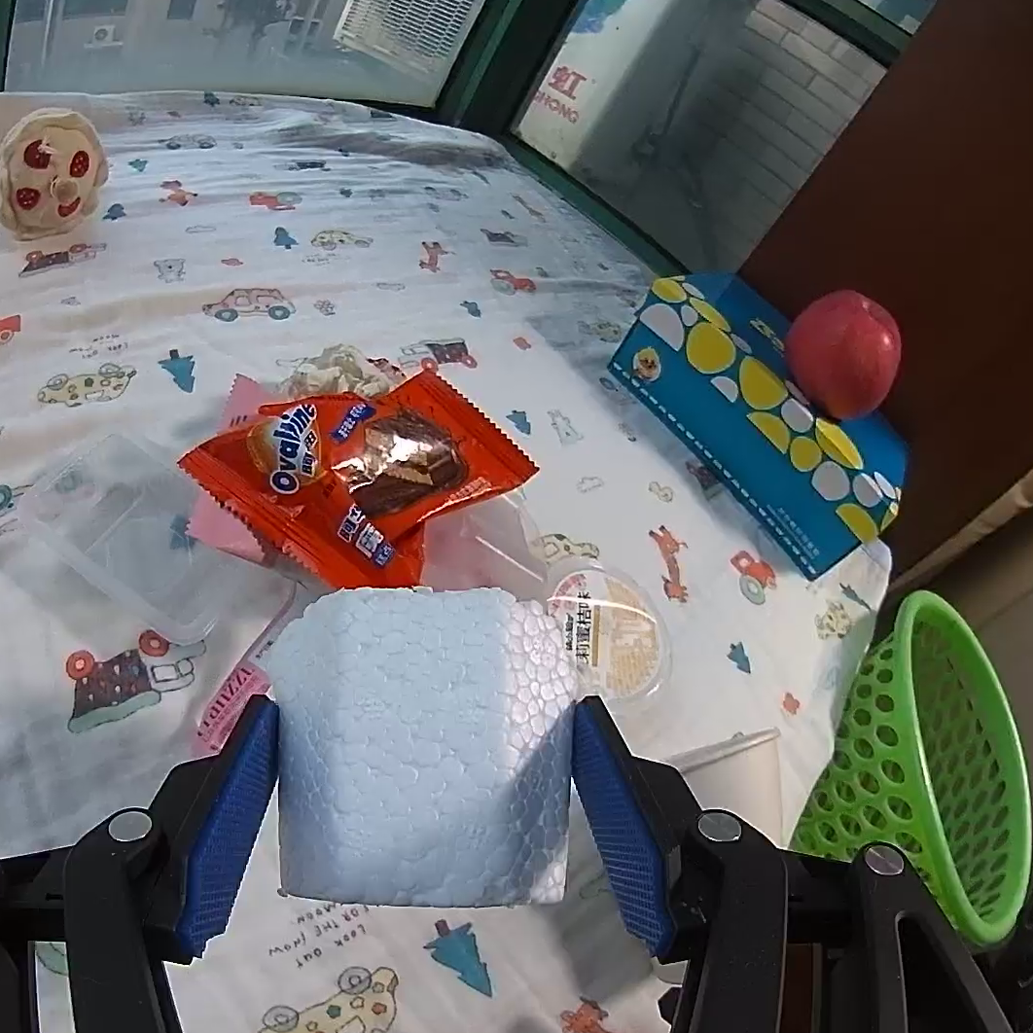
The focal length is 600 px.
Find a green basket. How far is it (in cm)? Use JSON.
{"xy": [900, 776], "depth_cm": 24.6}
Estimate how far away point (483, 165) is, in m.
0.61
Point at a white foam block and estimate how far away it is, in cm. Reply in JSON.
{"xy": [424, 759], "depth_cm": 10.3}
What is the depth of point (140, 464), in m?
0.24
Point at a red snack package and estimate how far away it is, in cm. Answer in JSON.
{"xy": [338, 478], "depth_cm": 17.7}
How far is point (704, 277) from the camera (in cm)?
39.3
